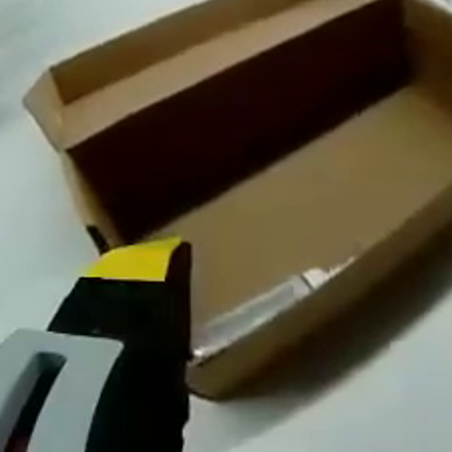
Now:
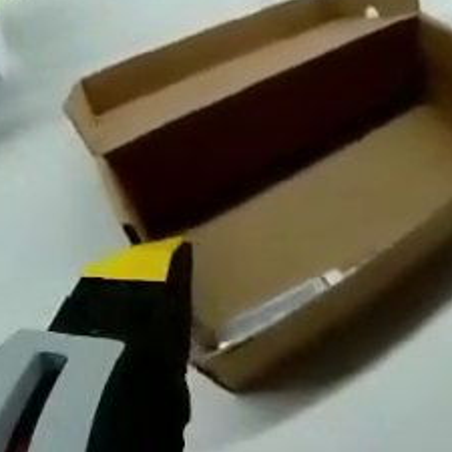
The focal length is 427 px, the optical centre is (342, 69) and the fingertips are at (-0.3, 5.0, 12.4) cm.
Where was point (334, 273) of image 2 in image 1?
[317, 273]
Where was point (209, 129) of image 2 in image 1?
[182, 117]
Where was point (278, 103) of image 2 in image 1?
[255, 87]
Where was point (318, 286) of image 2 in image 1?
[299, 288]
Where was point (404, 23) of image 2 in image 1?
out of view
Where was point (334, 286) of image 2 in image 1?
[317, 288]
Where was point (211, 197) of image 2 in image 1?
[186, 191]
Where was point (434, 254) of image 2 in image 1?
[426, 246]
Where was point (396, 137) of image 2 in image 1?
[383, 121]
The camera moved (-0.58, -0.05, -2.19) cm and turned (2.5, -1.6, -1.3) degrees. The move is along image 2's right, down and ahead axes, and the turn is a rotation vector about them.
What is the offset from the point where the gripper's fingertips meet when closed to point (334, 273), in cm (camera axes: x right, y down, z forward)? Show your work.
In image 1: (317, 273)
Lens distortion: too large to triangulate
Depth by eye: about 24.5 cm
Right of the camera: about -0.5 cm
Down from the camera: about 12.7 cm
From the fingertips = (right, down, depth) - fingertips = (-0.5, 12.7, 24.5) - (-0.3, 5.0, 12.4) = (-0.2, 7.7, 12.1) cm
If I closed now, would that point be between the fingertips? no
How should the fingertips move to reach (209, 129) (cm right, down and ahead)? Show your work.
In image 1: (182, 117)
Lens distortion: too large to triangulate
Depth by eye: about 28.6 cm
Right of the camera: about -9.3 cm
Down from the camera: about 4.2 cm
From the fingertips = (right, down, depth) - fingertips = (-9.3, 4.2, 28.6) - (-0.3, 5.0, 12.4) = (-9.0, -0.8, 16.2) cm
If I closed now, would that point be between the fingertips? no
